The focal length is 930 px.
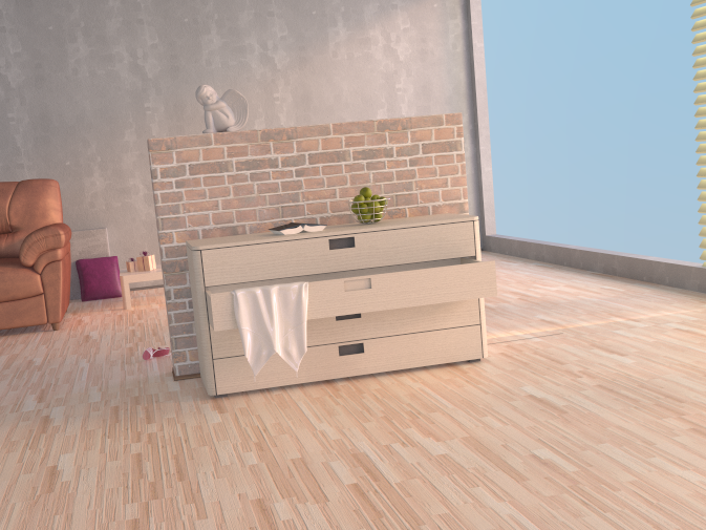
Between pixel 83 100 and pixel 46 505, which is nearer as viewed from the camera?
pixel 46 505

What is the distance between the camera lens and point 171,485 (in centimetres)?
268

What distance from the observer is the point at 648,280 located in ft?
18.6

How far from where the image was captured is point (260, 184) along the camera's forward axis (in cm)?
408

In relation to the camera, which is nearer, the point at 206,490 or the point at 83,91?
the point at 206,490

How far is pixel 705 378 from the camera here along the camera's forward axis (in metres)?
3.36

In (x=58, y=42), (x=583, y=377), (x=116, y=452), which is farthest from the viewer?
(x=58, y=42)

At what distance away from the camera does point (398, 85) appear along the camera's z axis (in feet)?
26.1

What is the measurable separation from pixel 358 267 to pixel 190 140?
3.07 feet

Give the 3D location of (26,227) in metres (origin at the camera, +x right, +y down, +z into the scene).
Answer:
(-2.23, -0.26, 6.32)

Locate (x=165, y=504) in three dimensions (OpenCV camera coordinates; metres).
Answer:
(-0.52, 0.66, 2.53)

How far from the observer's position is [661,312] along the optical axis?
15.4 ft

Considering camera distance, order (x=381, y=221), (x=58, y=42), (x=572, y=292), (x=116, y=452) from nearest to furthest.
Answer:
(x=116, y=452)
(x=381, y=221)
(x=572, y=292)
(x=58, y=42)

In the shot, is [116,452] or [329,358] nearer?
[116,452]

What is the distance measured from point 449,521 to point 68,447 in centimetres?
151

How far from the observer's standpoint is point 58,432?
336 cm

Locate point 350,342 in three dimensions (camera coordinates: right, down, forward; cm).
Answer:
(-1, 31, 376)

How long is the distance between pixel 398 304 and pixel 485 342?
53 centimetres

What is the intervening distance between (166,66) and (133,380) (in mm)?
3978

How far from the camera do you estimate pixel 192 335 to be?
406 centimetres

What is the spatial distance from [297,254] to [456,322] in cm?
73

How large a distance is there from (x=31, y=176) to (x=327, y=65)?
2.56 metres

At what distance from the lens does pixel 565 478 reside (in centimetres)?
248
